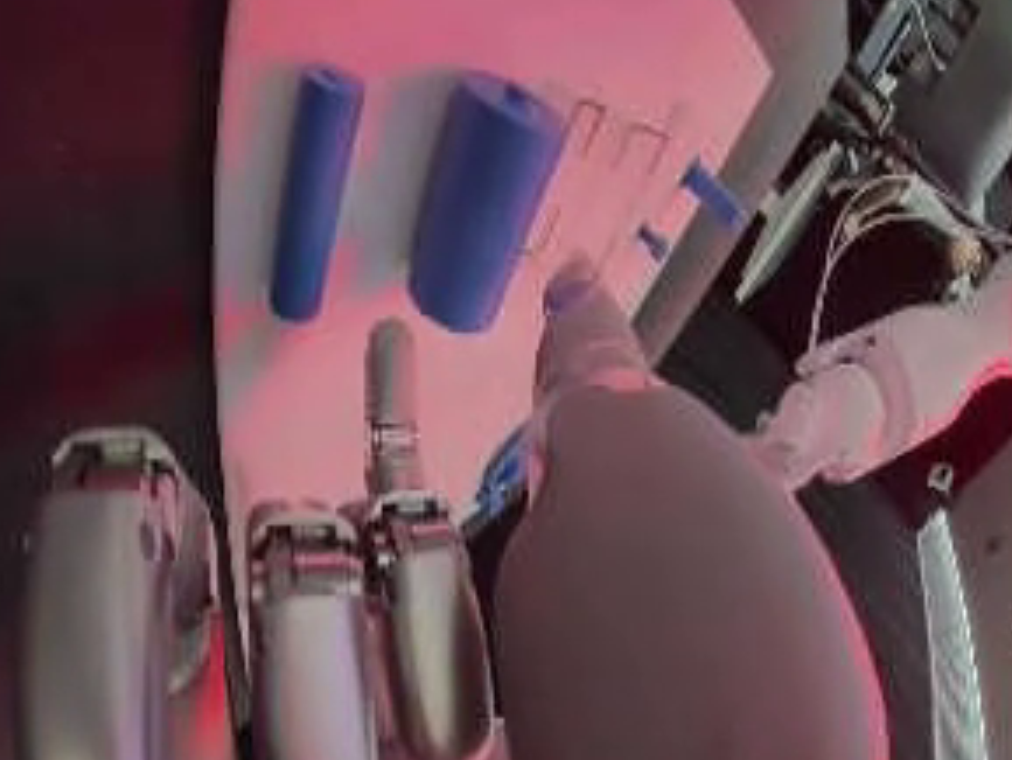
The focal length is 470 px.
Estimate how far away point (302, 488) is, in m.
0.19
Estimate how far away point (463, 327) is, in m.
0.15
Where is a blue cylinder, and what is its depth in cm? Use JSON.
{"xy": [495, 155], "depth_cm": 11.4}
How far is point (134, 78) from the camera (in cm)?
6.2
